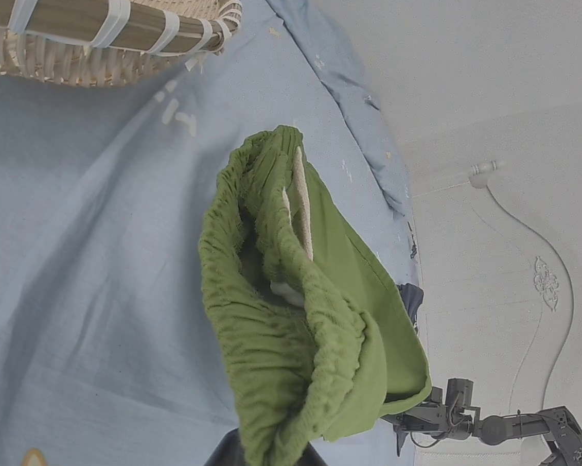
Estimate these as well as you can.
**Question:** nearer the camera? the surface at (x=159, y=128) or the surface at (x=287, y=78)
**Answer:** surface at (x=159, y=128)

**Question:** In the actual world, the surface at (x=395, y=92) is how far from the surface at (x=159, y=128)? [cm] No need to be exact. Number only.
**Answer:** 181

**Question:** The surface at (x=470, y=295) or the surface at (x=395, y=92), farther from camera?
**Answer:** surface at (x=395, y=92)

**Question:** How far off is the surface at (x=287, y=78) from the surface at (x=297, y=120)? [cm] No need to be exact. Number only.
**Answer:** 9

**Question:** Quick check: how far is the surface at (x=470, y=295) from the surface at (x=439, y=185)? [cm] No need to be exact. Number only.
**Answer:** 66

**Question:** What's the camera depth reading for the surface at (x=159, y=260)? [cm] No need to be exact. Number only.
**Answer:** 15

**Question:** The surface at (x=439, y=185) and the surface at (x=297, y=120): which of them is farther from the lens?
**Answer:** surface at (x=439, y=185)

